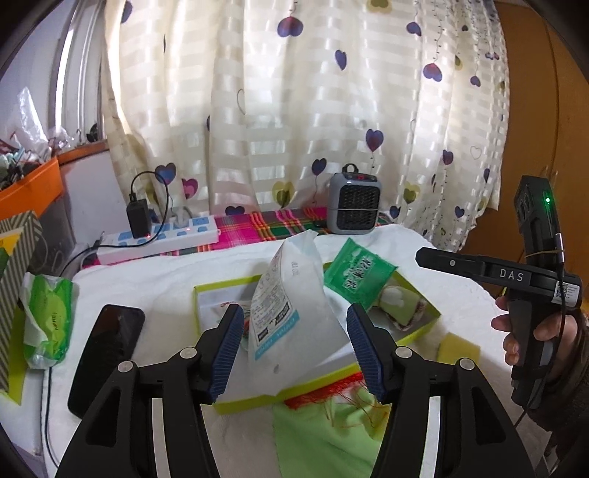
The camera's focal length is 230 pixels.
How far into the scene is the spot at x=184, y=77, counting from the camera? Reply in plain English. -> I'd say 31.1 centimetres.
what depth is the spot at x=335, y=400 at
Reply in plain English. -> About 18.0 centimetres.
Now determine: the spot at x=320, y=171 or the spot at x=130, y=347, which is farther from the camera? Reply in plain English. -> The spot at x=320, y=171 is the farther one.
